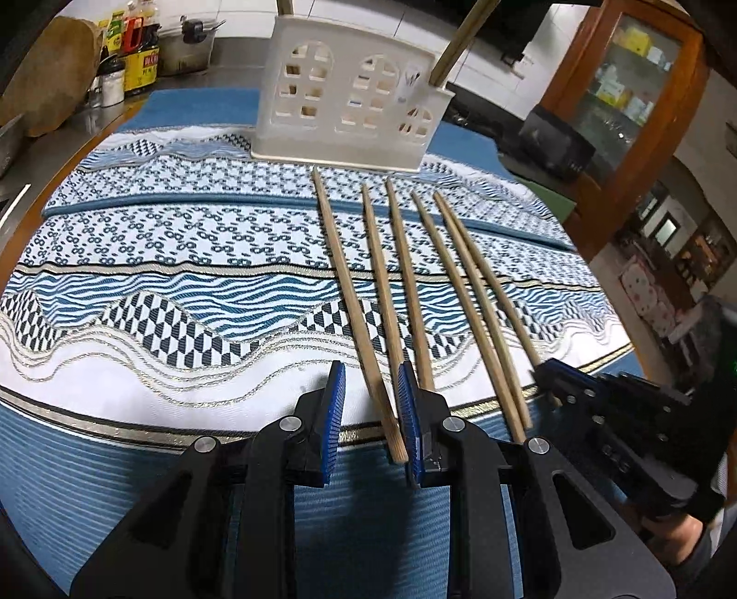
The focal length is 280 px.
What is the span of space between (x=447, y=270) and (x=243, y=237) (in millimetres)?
151

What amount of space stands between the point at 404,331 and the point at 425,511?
0.340ft

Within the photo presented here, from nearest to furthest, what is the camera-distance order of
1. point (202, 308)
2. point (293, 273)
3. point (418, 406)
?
point (418, 406) → point (202, 308) → point (293, 273)

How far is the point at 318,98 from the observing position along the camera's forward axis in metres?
0.20

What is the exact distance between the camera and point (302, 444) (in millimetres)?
71

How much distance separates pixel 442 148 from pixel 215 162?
1.139ft

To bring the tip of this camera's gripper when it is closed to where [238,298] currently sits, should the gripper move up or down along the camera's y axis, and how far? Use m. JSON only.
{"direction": "up", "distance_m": 0.035}

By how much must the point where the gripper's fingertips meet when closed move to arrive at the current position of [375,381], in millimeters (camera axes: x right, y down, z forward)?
(2, 8, 11)

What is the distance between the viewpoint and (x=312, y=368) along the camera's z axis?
0.448 feet

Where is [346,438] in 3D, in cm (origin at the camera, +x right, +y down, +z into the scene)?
(-1.2, 6.5, 12.1)

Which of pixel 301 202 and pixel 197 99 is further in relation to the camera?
pixel 197 99

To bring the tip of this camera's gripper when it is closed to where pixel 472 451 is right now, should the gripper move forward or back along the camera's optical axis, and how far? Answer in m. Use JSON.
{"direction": "back", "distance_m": 0.066}

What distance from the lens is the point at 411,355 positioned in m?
0.16

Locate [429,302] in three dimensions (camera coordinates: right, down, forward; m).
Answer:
(0.039, 0.003, 0.189)

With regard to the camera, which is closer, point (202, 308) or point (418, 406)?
point (418, 406)

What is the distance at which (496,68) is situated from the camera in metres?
0.87

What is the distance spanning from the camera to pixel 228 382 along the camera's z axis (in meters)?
0.12

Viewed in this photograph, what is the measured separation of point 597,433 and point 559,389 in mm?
50

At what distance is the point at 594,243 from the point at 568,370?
130.4 cm

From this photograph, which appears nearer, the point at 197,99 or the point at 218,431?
the point at 218,431

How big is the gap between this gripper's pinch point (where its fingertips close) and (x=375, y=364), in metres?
0.02

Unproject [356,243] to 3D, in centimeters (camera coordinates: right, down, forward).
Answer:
(-1.1, -4.0, 20.4)

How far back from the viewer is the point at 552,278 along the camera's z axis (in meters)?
0.28

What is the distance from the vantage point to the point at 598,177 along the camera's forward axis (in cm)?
89.2

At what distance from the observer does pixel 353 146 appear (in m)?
0.26

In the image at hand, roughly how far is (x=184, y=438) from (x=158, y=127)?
0.36 meters

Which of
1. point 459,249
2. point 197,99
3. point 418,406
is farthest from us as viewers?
point 197,99
